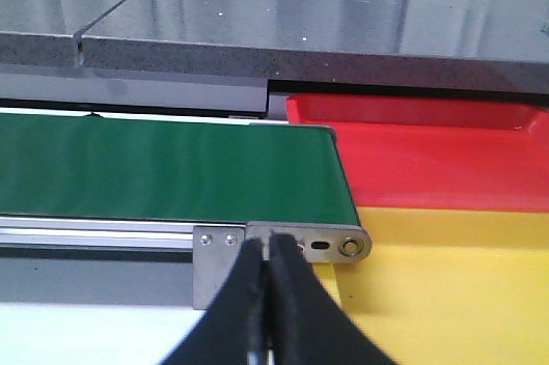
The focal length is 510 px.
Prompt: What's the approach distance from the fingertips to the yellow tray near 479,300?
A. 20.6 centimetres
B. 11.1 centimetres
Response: A. 20.6 centimetres

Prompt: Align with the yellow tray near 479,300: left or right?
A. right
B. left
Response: A. right

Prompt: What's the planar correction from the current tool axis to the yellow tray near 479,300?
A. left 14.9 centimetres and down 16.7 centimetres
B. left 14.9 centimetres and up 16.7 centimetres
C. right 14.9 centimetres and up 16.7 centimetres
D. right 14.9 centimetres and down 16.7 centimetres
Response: D. right 14.9 centimetres and down 16.7 centimetres

